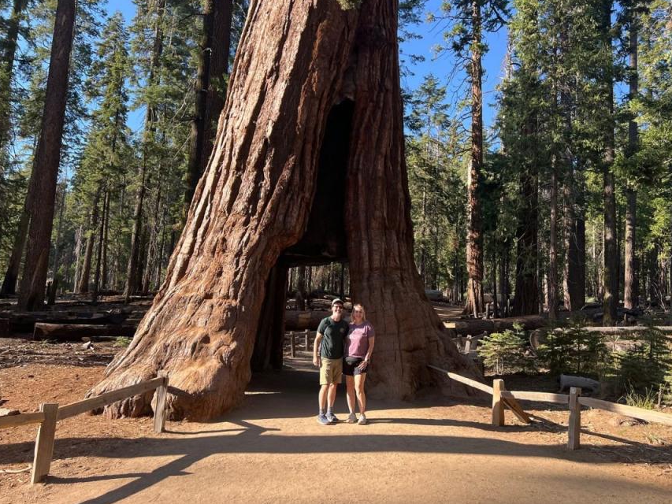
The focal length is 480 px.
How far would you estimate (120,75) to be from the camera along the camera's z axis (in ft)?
86.9

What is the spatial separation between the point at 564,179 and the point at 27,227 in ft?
73.4

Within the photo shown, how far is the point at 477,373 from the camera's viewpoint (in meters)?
9.49

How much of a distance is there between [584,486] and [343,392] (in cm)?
543

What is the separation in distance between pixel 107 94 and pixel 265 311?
2147 cm

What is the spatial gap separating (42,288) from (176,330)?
1106cm

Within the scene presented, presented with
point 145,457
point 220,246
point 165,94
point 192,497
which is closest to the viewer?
point 192,497

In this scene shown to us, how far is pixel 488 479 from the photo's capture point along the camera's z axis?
4.69 m

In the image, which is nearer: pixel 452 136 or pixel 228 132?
pixel 228 132

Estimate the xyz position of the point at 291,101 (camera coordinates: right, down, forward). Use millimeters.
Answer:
(-843, -2830, 9101)

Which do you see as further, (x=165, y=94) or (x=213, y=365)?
(x=165, y=94)

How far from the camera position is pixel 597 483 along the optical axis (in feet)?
15.8

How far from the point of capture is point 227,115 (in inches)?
378

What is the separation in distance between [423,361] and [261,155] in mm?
4948

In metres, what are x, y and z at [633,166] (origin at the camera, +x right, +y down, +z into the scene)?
(10.71, -3.07, 16.95)

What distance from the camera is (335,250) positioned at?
11445 millimetres

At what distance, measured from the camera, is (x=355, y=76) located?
10.5 meters

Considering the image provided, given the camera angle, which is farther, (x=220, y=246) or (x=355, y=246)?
(x=355, y=246)

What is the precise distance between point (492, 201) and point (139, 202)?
61.5 ft

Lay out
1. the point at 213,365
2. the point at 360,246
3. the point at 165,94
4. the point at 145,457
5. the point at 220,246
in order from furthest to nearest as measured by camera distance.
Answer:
the point at 165,94, the point at 360,246, the point at 220,246, the point at 213,365, the point at 145,457

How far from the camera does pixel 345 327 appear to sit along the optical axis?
7114 mm

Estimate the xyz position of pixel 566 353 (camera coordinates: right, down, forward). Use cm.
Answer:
(562, 247, 1143)

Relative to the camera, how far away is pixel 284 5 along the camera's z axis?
9624mm
